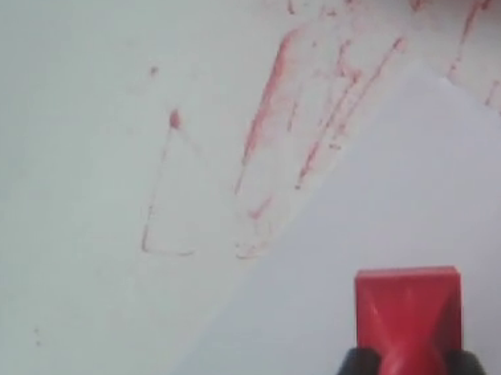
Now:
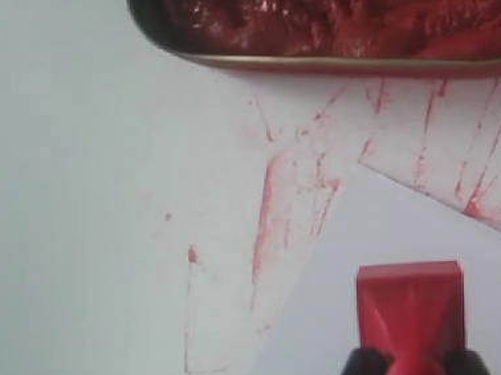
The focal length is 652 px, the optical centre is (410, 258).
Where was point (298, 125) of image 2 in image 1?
[326, 4]
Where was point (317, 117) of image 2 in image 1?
[348, 0]
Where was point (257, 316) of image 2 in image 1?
[240, 201]
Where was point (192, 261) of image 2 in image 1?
[173, 126]
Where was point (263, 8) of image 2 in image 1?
out of view
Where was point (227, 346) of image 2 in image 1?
[196, 229]
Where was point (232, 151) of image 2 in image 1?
[245, 16]
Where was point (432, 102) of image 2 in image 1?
[473, 14]
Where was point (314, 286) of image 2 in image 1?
[313, 180]
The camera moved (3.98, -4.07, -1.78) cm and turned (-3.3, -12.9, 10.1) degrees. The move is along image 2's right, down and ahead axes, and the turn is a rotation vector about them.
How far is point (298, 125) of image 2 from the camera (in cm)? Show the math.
Same point in image 1: (326, 4)
Lens distortion: small
Corrected for the turn = (326, 4) rotated by (3.3, 12.9, -10.1) degrees = (425, -31)
Disparity in y = -31 - 125 = -156 px
Pixels from centre = -31 - 258 = -289 px
Depth = (focal length × move down - pixels from centre × move ahead) / disparity = (652 × (-4.07) - (-289) × (-1.78)) / (-156) = (-2653.64 - 514.42) / (-156) = -3168.06 / (-156) = 20.3 cm
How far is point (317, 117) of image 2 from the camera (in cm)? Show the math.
Same point in image 1: (348, 0)
Lens distortion: small
Corrected for the turn = (348, 0) rotated by (3.3, 12.9, -10.1) degrees = (446, -41)
Disparity in y = -41 - 117 = -158 px
Pixels from centre = -41 - 258 = -299 px
Depth = (focal length × move down - pixels from centre × move ahead) / disparity = (652 × (-4.07) - (-299) × (-1.78)) / (-158) = (-2653.64 - 532.22) / (-158) = -3185.86 / (-158) = 20.2 cm
